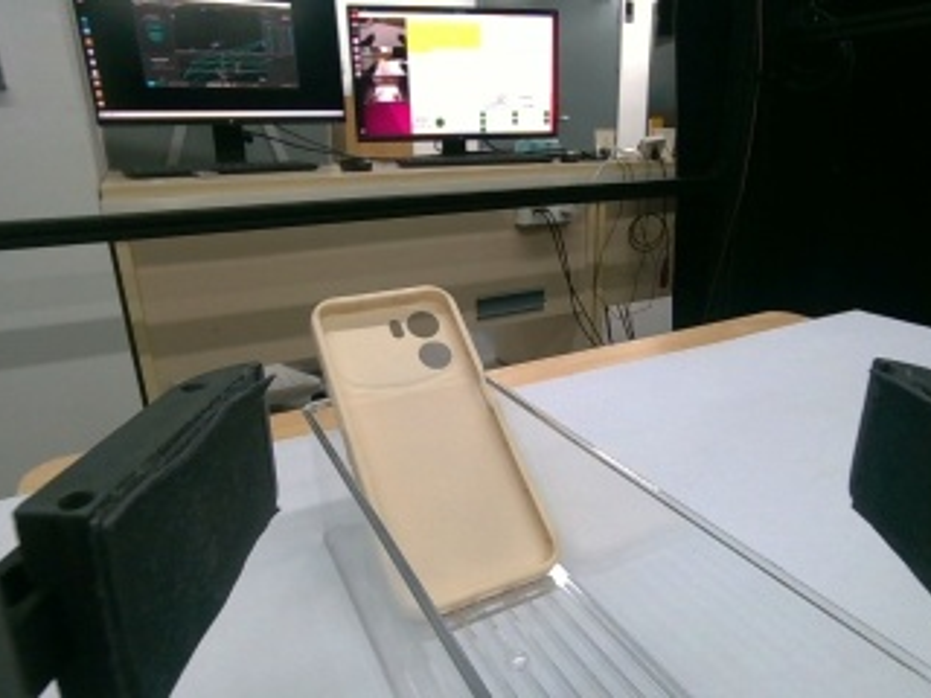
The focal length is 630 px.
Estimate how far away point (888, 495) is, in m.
0.087
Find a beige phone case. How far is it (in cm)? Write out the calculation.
Location: (440, 443)
Endpoints: (365, 296), (493, 595)
Span in the image = sqrt((493 - 365)^2 + (595 - 296)^2) = 325 px
Real span: about 16.9 cm
Distance = focal length * real span / span in the image = 630 * 16.9 / 325 = 32.8 cm
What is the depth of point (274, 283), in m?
1.439
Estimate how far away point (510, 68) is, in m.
1.864
